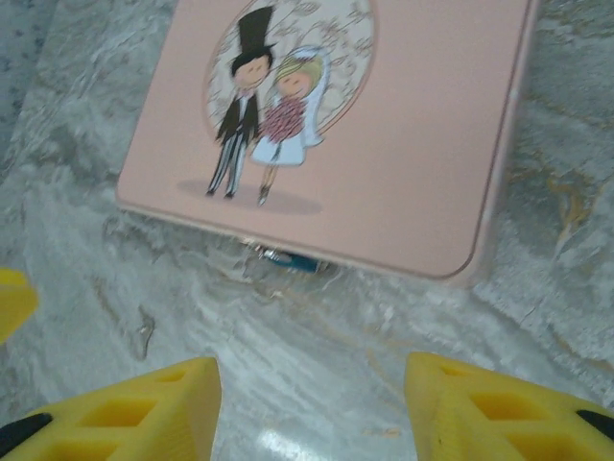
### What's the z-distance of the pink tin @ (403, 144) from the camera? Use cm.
The camera is 17 centimeters from the pink tin @ (403, 144).

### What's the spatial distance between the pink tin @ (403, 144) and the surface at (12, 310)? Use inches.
They're about 11 inches apart.

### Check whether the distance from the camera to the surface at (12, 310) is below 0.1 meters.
no

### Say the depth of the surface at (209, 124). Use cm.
Somewhere near 23 centimeters.

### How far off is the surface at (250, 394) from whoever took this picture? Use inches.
Roughly 11 inches.

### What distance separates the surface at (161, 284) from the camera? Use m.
Estimated at 0.34 meters.

